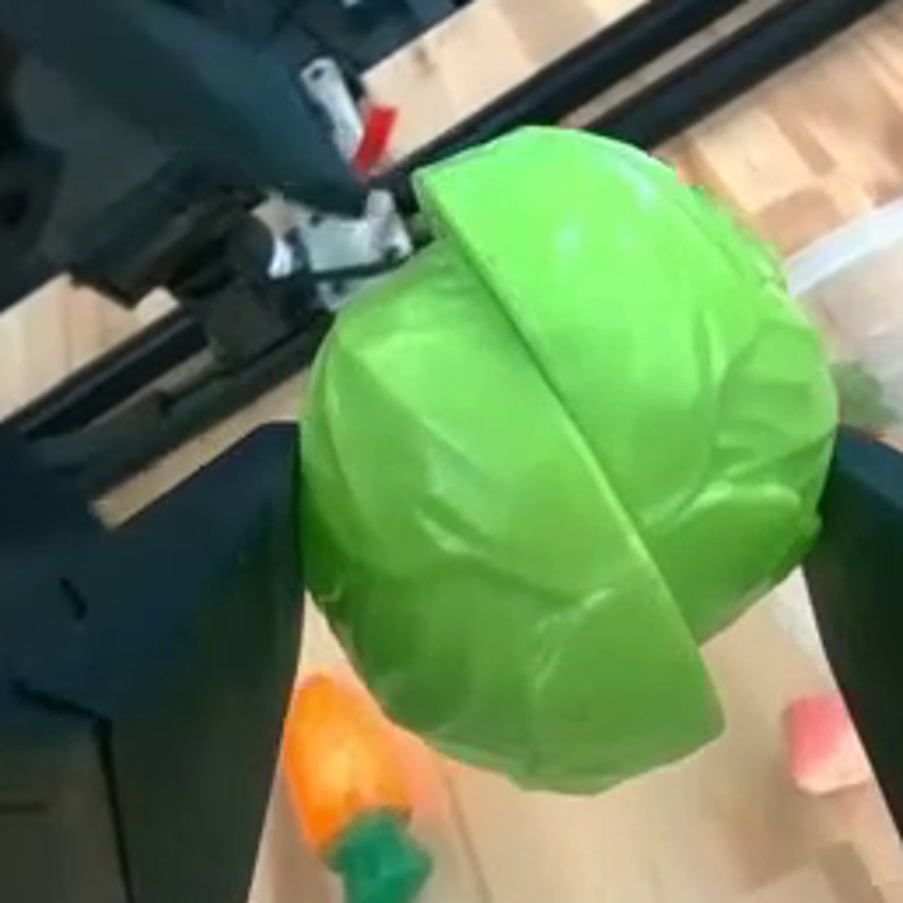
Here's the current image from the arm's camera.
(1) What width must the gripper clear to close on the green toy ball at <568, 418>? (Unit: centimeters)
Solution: 4.2 centimetres
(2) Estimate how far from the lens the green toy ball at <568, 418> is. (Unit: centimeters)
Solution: 8.5 centimetres
